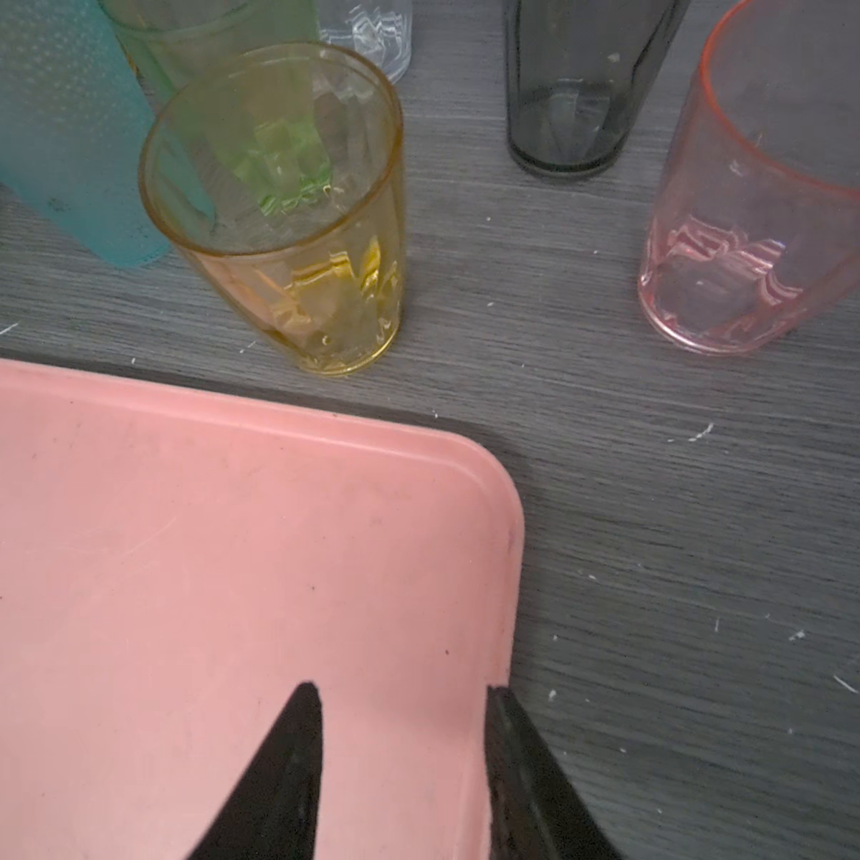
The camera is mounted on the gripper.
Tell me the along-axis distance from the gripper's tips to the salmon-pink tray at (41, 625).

Approx. 3.2 inches

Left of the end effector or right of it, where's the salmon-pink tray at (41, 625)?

Left

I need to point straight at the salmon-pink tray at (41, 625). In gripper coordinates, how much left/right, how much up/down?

Left by 5.8 inches, down by 2.6 inches

